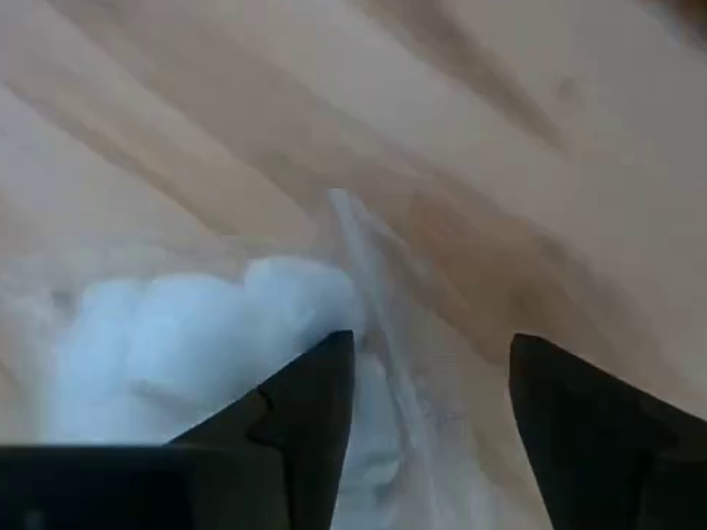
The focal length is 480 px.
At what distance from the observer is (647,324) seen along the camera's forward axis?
11.0 cm

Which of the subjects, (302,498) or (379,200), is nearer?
(302,498)

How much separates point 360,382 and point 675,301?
0.078m

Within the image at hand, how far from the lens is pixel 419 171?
0.374ft

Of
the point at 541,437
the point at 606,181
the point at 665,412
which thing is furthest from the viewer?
the point at 606,181

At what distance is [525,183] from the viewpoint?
111 millimetres

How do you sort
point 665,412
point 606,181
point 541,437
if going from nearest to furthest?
point 665,412 → point 541,437 → point 606,181

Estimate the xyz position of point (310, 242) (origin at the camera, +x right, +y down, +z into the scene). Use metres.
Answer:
(-0.010, -0.006, 0.117)

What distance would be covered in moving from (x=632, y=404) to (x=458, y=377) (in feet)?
0.165

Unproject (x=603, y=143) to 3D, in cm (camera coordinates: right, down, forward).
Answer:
(5.9, -2.9, 10.9)

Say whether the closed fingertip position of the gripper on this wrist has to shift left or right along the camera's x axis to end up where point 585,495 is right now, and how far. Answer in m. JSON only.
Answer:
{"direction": "right", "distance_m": 0.017}

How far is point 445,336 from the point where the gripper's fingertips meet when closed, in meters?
0.008

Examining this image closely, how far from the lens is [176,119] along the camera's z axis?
119 mm

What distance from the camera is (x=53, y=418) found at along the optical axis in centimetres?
12.4

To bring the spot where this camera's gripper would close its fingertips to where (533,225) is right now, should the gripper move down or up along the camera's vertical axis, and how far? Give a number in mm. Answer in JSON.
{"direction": "up", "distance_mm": 28}

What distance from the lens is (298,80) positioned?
116 mm

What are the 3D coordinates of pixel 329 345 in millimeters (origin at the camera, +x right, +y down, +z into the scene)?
(-5, 16, 97)

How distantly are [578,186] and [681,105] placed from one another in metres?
0.031

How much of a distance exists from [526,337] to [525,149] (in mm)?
45

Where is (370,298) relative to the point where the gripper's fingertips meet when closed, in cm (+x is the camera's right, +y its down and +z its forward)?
(-1.4, -1.1, 0.8)

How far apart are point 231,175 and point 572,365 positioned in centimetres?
8.7

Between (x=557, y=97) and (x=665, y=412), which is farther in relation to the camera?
(x=557, y=97)

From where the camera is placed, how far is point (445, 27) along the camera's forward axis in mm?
112

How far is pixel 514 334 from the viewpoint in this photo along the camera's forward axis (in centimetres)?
11.3

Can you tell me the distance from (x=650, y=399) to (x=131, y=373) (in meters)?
0.110

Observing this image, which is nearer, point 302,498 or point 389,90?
point 302,498

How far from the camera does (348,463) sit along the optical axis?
0.380 feet
